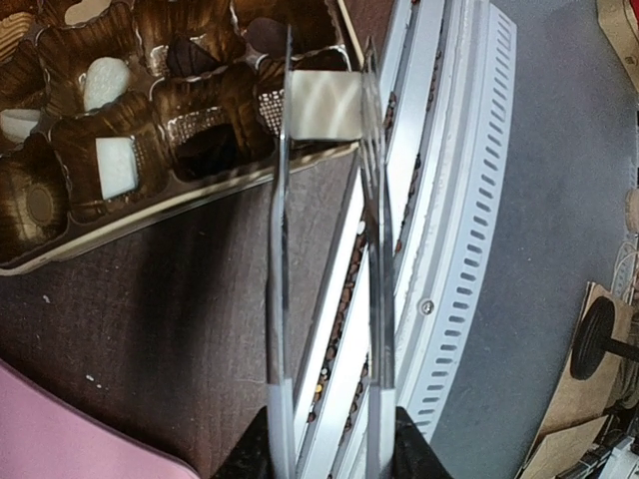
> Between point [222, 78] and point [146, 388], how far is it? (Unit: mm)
Straight-line distance, point [146, 388] to point [222, 78]: 166 millimetres.
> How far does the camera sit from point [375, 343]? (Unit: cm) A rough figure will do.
Measured from the camera, point [375, 343] is 8 centimetres away.
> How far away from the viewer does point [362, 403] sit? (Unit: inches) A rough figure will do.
In this image, the depth of point [362, 403] is roughly 8 inches.
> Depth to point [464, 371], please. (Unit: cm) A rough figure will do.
From the viewpoint of this photo, point [464, 371] is 25 centimetres away.
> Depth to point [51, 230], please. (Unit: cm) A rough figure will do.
In this image, the depth of point [51, 230] is roughly 12 centimetres.
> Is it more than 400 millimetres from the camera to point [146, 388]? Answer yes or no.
No.
